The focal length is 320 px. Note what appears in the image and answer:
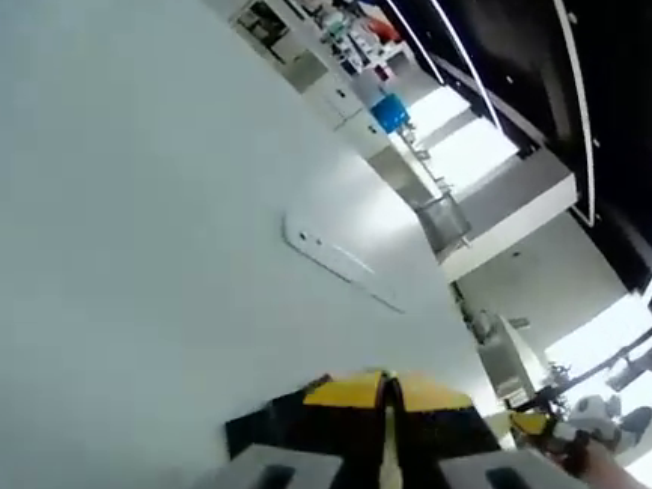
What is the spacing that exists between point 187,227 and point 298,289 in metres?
0.142

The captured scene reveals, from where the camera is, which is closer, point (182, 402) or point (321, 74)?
point (182, 402)

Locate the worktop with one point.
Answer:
[88,218]

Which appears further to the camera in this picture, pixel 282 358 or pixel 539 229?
pixel 539 229

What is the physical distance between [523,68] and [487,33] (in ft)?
2.439

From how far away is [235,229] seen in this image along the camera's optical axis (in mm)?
317

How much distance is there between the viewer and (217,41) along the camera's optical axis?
21.31 inches

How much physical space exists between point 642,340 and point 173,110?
131.0 cm

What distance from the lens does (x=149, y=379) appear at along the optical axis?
0.162 m

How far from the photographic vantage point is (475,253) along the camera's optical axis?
4.261 metres

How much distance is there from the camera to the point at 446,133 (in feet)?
19.226

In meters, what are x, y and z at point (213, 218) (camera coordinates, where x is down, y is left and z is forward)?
(-0.024, 0.112, 0.298)

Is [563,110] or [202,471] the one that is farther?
[563,110]

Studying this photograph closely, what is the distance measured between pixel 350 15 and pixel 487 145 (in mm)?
3716

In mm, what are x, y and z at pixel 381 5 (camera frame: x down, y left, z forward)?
(-4872, -872, 5035)

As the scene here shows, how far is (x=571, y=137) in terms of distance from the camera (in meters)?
3.020

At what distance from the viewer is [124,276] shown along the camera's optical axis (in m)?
0.188

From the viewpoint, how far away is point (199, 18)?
1.704ft
